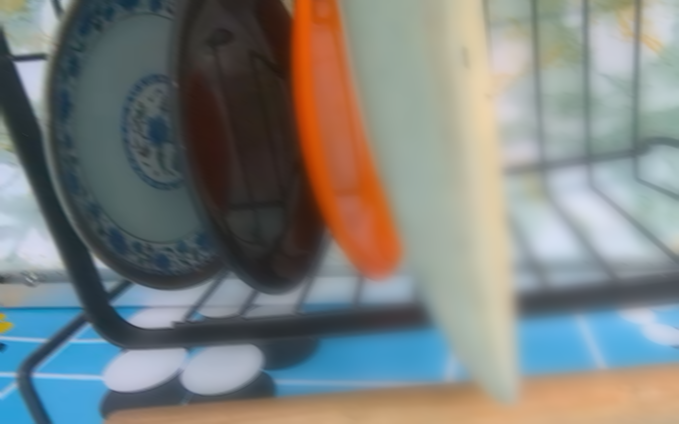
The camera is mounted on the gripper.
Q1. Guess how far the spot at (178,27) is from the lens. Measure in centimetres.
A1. 19.8 cm.

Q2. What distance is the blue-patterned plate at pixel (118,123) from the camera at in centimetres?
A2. 23.7 cm.

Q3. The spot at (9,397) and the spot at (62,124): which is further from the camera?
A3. The spot at (9,397).

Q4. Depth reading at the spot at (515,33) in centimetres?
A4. 29.6 cm.

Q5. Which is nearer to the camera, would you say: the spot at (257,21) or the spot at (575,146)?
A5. The spot at (257,21).

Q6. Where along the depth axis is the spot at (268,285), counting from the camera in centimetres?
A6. 22.4 cm.

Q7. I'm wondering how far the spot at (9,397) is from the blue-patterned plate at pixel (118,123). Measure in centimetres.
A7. 22.1 cm.

